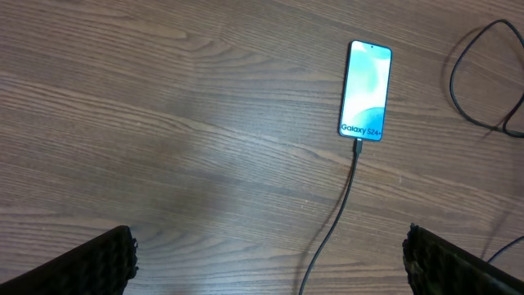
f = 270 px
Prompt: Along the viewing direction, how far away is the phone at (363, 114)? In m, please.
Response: 0.428 m

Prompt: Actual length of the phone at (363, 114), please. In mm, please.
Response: 156 mm

